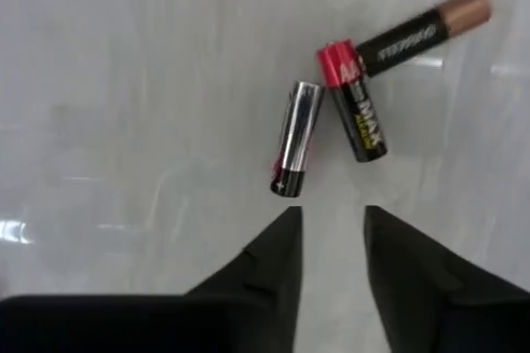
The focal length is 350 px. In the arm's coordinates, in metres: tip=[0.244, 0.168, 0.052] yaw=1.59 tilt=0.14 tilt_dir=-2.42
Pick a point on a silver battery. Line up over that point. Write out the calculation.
Silver battery: pixel (296, 136)
Where the gripper would land: (331, 182)
Error right in the image ≈ -0.015 m
Error up in the image ≈ 0.022 m
Image right, in the arm's axes = (cos(yaw), sin(yaw)) = (cos(1.59), sin(1.59)) = (-0.019, 1.000)
Image up, in the arm's axes = (-sin(yaw), cos(yaw)) = (-1.000, -0.019)
Move = error right × image right + error up × image up = -0.015 × (-0.019, 1.000) + 0.022 × (-1.000, -0.019) = (-0.022, -0.015) m
Goal = tip + move = (0.244, 0.168) + (-0.022, -0.015) = (0.222, 0.153) m
Length of the move = √((-0.022)² + (-0.015)²) = 0.027 m
Lined up before moving (within 0.02 m)? 0.027 ≥ 0.02, so no
